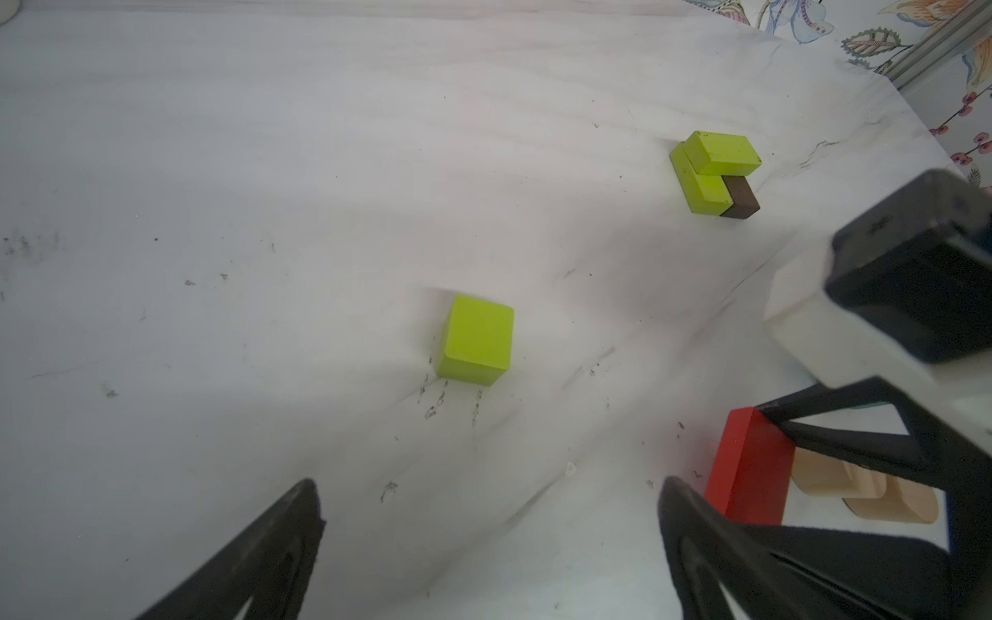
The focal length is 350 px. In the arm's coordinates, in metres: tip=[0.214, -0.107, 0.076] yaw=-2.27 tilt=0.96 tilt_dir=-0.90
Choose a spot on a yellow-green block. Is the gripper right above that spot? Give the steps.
Yellow-green block: at (477, 343)
Spot straight below the gripper: (445, 498)
Offset right in the picture ≈ 0.006 m
Offset up in the picture ≈ 0.058 m
Picture right, in the arm's axes = (cos(yaw), sin(yaw)) = (cos(-2.27), sin(-2.27)) = (-0.644, -0.765)
Picture up, in the arm's axes = (-sin(yaw), cos(yaw)) = (0.765, -0.644)
Move = offset right × picture right + offset up × picture up = 0.006 × (-0.644, -0.765) + 0.058 × (0.765, -0.644) = (0.041, -0.042) m
Target = tip + move = (0.214, -0.107) + (0.041, -0.042) = (0.255, -0.149) m
Length of the move = √(0.041² + (-0.042)²) = 0.059 m
Lined up (within 0.02 m)? 0.059 ≥ 0.02, so no
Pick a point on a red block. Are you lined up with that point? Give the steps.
Red block: at (752, 466)
Spot straight below the gripper: (445, 498)
Offset right in the picture ≈ 0.143 m
Offset up in the picture ≈ 0.010 m
Picture right, in the arm's axes = (cos(yaw), sin(yaw)) = (cos(-2.27), sin(-2.27)) = (-0.644, -0.765)
Picture up, in the arm's axes = (-sin(yaw), cos(yaw)) = (0.765, -0.644)
Move = offset right × picture right + offset up × picture up = 0.143 × (-0.644, -0.765) + 0.010 × (0.765, -0.644) = (-0.084, -0.116) m
Target = tip + move = (0.214, -0.107) + (-0.084, -0.116) = (0.130, -0.223) m
Length of the move = √((-0.084)² + (-0.116)²) = 0.143 m
Lined up (within 0.02 m)? 0.143 ≥ 0.02, so no
